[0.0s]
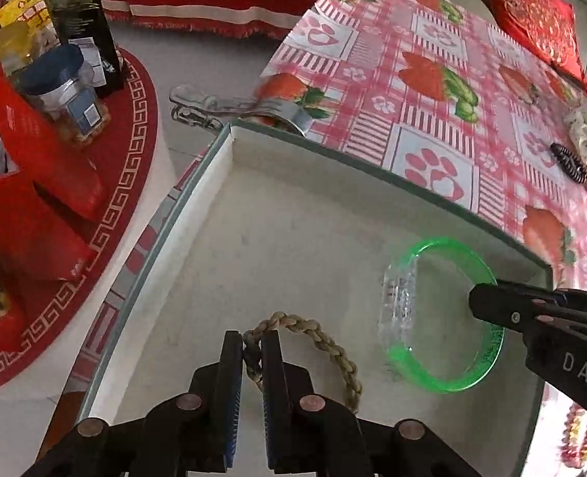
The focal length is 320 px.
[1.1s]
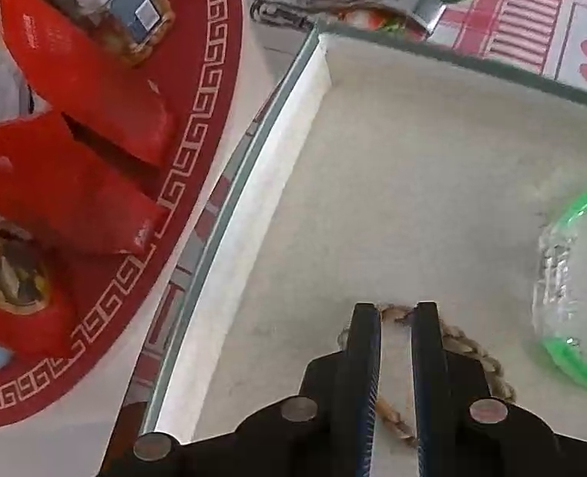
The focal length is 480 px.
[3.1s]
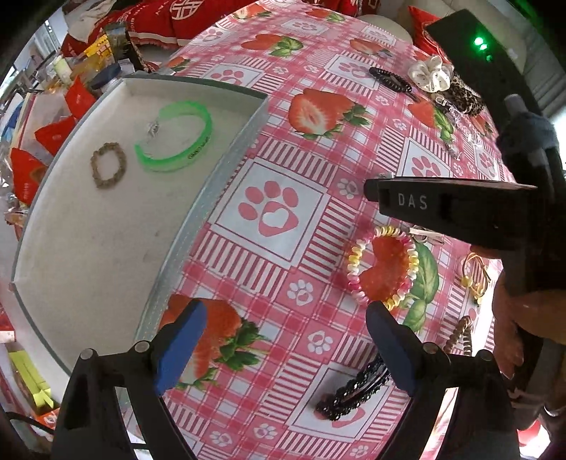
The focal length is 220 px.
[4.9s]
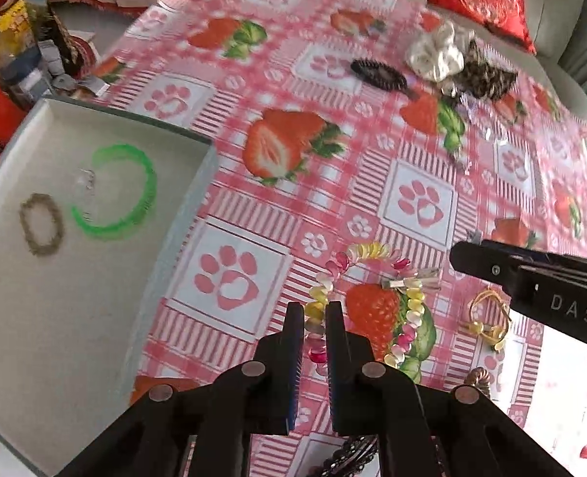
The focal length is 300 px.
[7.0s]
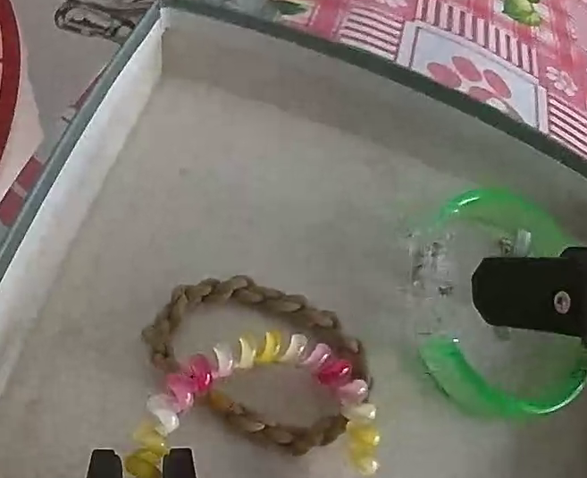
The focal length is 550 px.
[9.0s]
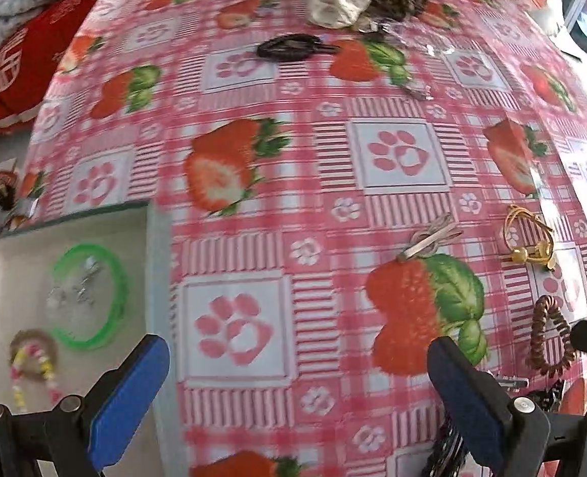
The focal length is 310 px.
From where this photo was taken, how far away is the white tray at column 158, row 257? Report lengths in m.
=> ~0.180 m
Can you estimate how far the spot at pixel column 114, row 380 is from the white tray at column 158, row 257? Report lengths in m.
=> ~0.115 m
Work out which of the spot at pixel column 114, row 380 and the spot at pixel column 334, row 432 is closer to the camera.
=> the spot at pixel column 114, row 380
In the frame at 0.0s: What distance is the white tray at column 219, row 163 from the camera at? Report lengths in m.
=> ~0.152 m
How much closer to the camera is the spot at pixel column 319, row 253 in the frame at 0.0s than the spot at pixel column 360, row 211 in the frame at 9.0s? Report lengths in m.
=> 0.050 m
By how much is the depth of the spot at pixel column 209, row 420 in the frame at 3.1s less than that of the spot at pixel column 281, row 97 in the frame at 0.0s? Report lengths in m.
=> 0.087 m
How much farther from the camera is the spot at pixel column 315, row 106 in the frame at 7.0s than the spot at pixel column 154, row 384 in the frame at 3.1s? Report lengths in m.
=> 0.138 m
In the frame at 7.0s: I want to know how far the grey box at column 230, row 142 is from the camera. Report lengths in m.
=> ~0.184 m
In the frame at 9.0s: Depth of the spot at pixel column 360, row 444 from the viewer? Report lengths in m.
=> ~0.157 m
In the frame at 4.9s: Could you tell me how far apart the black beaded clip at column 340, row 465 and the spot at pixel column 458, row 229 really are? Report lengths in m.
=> ~0.227 m
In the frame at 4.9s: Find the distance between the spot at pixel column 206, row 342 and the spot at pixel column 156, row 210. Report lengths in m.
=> ~0.104 m
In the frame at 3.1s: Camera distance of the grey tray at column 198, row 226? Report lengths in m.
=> ~0.146 m
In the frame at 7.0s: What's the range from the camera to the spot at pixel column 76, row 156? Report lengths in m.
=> ~0.142 m
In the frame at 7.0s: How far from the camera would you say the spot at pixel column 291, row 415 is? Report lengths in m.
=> ~0.143 m
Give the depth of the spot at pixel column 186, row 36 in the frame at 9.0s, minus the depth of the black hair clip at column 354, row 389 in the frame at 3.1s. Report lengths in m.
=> 0.171 m
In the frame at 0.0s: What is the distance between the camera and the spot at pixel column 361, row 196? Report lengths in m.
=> ~0.166 m
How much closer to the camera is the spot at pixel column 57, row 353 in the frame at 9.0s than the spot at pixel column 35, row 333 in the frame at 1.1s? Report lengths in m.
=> 0.193 m
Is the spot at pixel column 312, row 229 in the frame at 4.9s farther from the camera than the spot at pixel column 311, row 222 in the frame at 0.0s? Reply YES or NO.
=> YES
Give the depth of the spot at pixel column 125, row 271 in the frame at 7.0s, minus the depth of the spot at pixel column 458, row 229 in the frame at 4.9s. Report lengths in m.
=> -0.095 m
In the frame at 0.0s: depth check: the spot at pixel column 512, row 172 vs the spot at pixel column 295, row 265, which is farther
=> the spot at pixel column 512, row 172
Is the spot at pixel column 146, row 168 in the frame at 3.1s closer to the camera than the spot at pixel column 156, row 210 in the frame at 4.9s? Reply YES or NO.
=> YES
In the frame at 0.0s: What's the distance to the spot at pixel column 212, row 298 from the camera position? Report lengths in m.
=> ~0.145 m
